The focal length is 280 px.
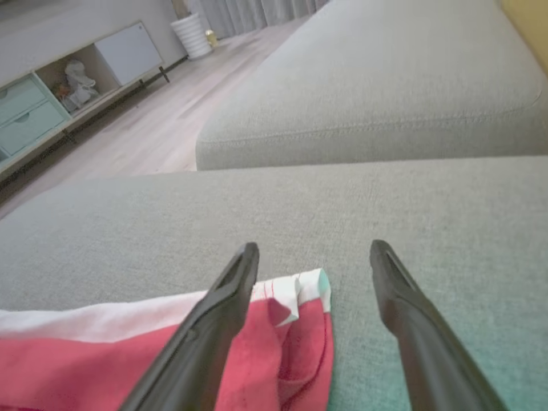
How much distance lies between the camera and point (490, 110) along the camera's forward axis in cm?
30.1

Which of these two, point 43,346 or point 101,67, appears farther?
point 101,67

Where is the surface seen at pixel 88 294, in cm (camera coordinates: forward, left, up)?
(21.7, 13.5, -6.6)

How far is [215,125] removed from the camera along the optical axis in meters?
0.51

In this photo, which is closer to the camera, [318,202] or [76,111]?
[318,202]

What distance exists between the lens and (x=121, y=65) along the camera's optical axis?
2371 mm

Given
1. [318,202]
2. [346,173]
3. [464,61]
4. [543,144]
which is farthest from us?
[464,61]

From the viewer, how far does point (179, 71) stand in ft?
9.88

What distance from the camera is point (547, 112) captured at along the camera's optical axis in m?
0.29

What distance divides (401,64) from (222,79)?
80.65 inches

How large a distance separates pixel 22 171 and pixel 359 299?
2671 millimetres

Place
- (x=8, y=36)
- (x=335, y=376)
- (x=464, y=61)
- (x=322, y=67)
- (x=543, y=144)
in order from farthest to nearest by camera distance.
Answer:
1. (x=8, y=36)
2. (x=322, y=67)
3. (x=464, y=61)
4. (x=543, y=144)
5. (x=335, y=376)

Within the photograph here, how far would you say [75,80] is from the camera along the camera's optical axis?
91.21 inches

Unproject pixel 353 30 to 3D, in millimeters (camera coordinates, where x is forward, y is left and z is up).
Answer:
(582, -162, 358)

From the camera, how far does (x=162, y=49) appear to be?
3118 mm

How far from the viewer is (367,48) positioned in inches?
18.82

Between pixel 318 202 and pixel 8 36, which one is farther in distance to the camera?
pixel 8 36

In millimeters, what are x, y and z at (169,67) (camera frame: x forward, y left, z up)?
(3195, 1083, 1437)

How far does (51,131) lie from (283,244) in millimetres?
2321

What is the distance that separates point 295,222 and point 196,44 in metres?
3.52

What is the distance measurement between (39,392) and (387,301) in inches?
6.16

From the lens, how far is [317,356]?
0.371ft

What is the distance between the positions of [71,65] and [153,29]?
3.449 feet
